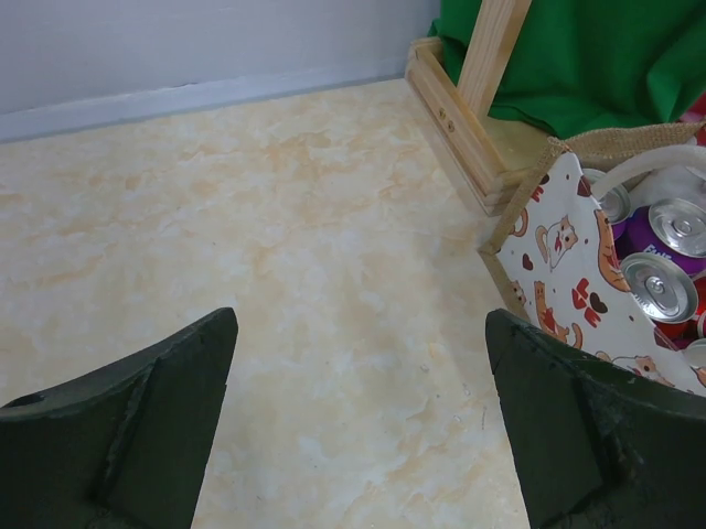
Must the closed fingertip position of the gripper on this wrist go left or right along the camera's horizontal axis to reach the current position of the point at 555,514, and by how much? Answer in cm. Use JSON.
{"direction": "right", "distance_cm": 4.4}

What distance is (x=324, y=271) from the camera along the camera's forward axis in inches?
16.00

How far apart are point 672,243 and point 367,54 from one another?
0.415 meters

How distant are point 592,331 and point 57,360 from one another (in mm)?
407

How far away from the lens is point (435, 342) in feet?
1.242

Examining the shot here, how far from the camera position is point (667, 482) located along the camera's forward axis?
0.062m

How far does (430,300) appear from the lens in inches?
15.69

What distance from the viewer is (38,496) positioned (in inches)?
2.46

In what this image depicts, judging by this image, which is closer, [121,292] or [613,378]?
[613,378]

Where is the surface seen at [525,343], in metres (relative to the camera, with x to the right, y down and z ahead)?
(0.044, 0.021, 0.113)

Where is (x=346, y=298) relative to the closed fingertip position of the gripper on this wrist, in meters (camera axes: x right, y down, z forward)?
(-0.012, 0.011, 0.245)

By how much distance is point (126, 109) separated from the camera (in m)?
0.494

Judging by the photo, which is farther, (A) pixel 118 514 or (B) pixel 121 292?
(B) pixel 121 292

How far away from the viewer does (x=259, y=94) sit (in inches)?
20.78

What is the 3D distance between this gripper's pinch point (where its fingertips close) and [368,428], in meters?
0.219

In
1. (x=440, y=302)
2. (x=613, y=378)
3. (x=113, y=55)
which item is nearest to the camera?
(x=613, y=378)

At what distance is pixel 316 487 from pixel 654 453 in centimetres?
29.5

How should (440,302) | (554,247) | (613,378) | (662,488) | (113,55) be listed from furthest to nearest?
(113,55), (440,302), (554,247), (613,378), (662,488)

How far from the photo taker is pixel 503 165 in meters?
0.419

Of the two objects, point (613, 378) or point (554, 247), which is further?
point (554, 247)

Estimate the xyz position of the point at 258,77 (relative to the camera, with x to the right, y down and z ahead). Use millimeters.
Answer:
(-123, -232, 528)

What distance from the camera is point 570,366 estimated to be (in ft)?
0.304

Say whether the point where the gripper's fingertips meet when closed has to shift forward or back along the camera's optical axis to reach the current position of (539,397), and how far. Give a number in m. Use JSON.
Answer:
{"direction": "back", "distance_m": 0.045}

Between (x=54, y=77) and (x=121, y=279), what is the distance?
0.250 meters

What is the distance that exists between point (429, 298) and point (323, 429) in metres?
0.149

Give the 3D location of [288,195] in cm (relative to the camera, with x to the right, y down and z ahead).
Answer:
(-7.3, -7.2, 44.8)

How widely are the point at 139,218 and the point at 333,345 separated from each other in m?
0.231
